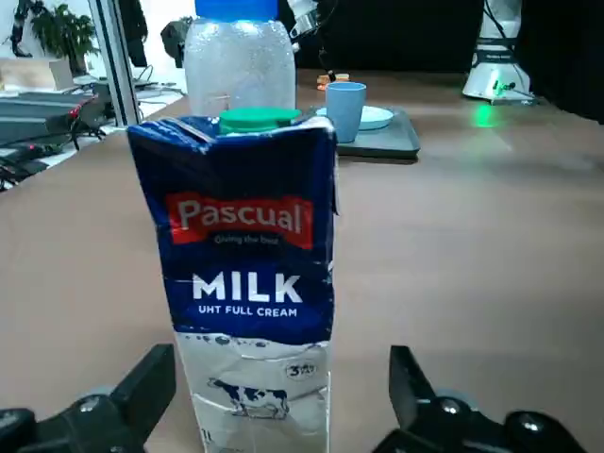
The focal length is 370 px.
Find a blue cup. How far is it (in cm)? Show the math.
Location: (346, 96)
Edges: (327, 112), (361, 112)
Size in the image = 361 - 327 = 34 px
True size ≈ 6.8 cm
Distance from the camera = focal length * true size / size in the image = 370 * 6.8 / 34 = 74.0 cm
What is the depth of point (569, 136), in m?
0.839
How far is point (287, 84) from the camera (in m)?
0.286
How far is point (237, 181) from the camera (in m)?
0.126
